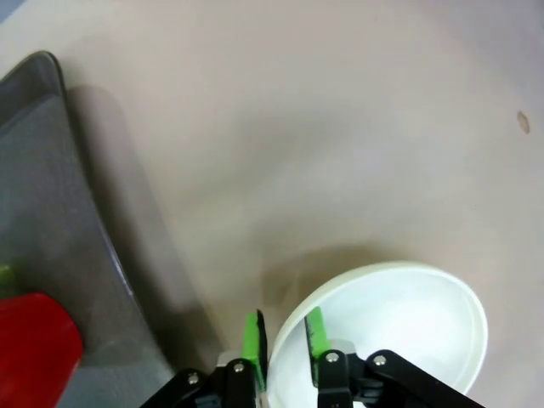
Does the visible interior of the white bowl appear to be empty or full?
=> The visible interior of the white bowl appears to be empty.
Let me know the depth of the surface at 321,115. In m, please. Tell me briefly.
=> Its depth is about 0.152 m.
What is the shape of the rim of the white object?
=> Round
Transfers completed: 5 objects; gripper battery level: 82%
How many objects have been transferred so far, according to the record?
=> According to the record, 5 objects have been transferred so far.
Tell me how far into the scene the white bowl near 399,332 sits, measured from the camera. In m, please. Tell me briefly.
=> The camera is 0.146 m from the white bowl near 399,332.
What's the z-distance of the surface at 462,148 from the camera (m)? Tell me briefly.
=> 0.152 m.
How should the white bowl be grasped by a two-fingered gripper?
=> Gently, by its rim
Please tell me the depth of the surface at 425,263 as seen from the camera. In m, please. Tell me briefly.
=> Depth: 0.162 m.
